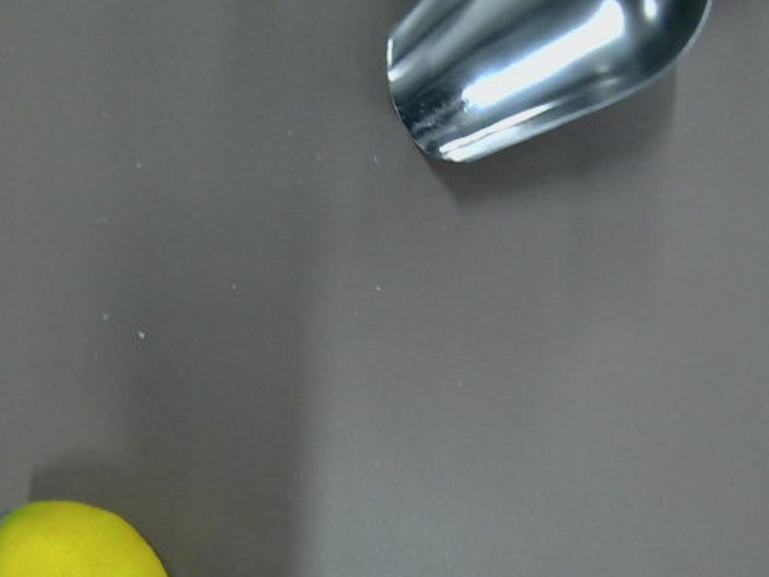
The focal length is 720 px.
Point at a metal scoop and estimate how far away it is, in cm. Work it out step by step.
Pixel: (498, 59)
Edge pixels: (389, 68), (667, 68)
Apparent size = 667 - 389 = 278 px
Real size: about 12.4 cm
Depth = focal length * real size / apparent size = 720 * 12.4 / 278 = 32.1 cm
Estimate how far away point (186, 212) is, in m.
0.350
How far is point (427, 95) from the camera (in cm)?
33.2
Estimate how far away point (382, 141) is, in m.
0.347
